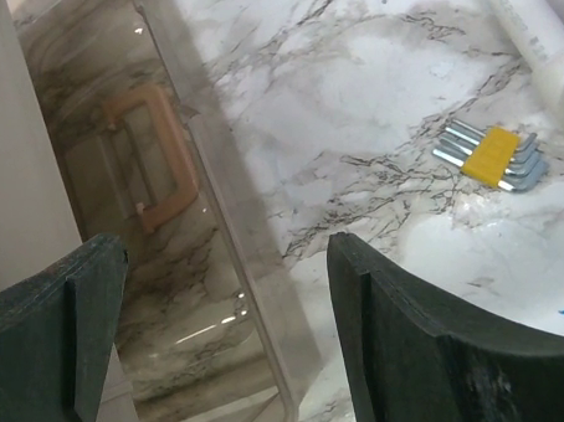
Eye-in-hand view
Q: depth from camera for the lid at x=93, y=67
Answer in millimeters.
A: about 420 mm
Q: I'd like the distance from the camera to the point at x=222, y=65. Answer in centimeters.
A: about 37.4 cm
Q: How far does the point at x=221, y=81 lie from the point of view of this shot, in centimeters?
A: about 37.3 cm
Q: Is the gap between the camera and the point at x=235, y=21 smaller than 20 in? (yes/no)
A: yes
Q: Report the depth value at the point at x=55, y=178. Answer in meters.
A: about 0.170 m
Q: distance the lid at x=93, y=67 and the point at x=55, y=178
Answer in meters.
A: about 0.290 m
